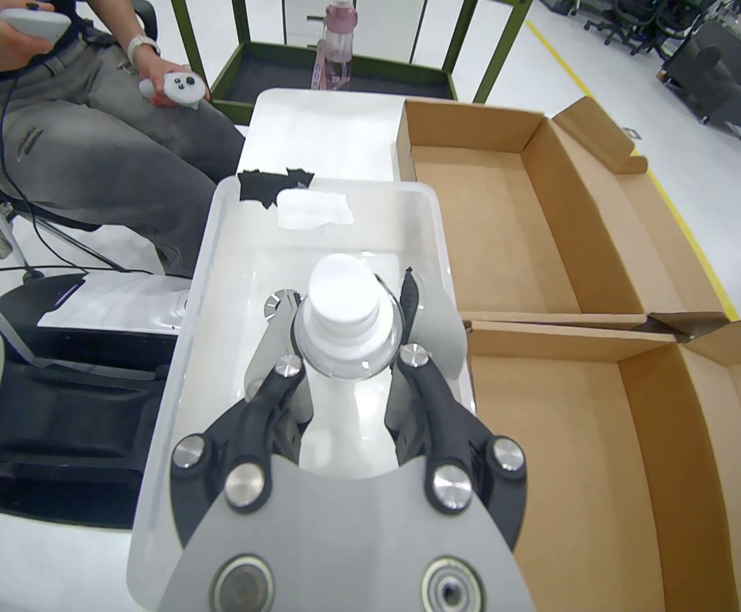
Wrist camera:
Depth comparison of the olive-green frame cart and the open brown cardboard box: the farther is the olive-green frame cart.
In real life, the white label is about 7.2 cm long.
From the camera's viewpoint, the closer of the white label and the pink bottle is the white label.
